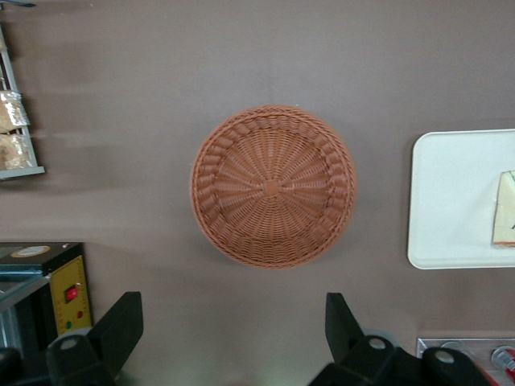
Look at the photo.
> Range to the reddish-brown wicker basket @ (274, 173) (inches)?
In this image, the depth of the reddish-brown wicker basket @ (274, 173) is roughly 23.0 in.
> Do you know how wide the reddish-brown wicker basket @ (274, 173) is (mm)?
The breadth of the reddish-brown wicker basket @ (274, 173) is about 288 mm.
